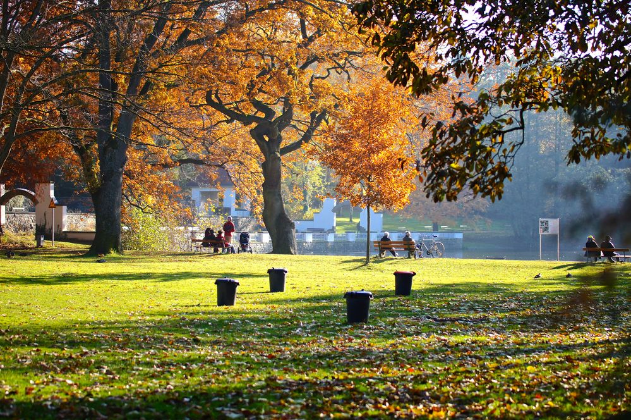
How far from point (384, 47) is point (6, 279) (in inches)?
562

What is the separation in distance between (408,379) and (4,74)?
13786mm

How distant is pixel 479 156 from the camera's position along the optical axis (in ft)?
26.6

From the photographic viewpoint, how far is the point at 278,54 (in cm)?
2978

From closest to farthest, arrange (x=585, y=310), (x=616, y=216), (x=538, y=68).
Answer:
(x=616, y=216)
(x=585, y=310)
(x=538, y=68)

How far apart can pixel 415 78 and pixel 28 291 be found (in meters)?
11.5

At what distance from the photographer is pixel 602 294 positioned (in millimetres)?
5250

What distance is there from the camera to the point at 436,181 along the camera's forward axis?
8023mm

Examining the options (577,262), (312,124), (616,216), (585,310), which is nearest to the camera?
(616,216)

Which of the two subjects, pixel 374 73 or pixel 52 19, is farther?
pixel 374 73

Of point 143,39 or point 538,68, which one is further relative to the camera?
point 143,39

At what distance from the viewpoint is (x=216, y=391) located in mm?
7156

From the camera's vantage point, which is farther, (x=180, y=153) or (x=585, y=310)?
(x=180, y=153)

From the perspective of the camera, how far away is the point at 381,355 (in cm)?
966

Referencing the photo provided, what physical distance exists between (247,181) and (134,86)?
1223 centimetres

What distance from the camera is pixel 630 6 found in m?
8.02

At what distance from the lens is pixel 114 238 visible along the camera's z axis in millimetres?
30547

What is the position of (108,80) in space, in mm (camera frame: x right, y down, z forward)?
(-8131, -5085, 27859)

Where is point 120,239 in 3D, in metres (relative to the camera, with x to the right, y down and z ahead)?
(-8.62, 1.30, 31.36)

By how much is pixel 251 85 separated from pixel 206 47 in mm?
4997

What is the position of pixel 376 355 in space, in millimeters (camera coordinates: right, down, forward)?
(827, 1976, 9648)

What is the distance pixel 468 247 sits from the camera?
7500 cm

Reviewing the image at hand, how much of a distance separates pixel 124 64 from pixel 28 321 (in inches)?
449
